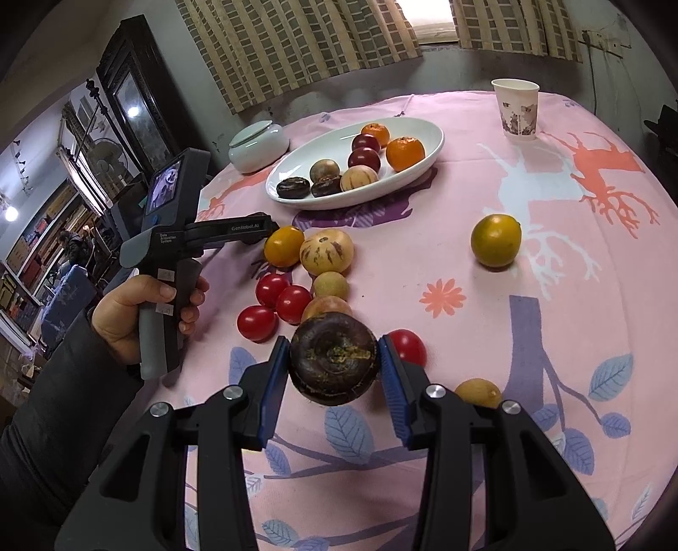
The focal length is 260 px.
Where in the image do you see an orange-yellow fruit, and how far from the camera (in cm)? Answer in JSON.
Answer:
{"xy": [284, 246], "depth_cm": 23.2}

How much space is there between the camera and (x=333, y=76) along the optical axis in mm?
787

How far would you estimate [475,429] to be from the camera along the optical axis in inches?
2.38

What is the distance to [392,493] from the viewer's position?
10.4 cm

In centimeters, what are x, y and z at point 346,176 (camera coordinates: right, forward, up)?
(1.1, 25.6, 10.3)

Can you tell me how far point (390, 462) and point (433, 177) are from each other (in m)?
0.283

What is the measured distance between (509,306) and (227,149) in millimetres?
1618

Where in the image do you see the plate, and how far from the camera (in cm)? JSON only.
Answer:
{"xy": [314, 148], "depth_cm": 41.1}

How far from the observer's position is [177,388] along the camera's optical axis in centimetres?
20.2

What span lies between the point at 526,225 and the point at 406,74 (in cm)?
95.2

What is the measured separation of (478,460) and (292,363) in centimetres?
11.2

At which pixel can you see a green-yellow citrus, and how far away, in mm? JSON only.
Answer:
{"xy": [496, 240], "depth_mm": 154}

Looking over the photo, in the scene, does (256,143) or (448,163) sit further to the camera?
(256,143)

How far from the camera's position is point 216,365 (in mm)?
208

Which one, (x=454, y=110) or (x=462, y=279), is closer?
(x=462, y=279)

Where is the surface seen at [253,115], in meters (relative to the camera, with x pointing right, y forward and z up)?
(-0.432, 1.124, 0.841)

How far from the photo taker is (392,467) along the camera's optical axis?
0.377 feet

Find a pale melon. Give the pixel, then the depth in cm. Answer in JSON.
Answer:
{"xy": [326, 252], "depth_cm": 20.4}

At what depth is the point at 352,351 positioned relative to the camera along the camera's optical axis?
0.104m

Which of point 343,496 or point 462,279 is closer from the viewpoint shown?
point 343,496

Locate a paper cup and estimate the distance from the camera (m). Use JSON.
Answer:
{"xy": [515, 110], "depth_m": 0.231}

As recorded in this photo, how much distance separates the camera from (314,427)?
0.147m
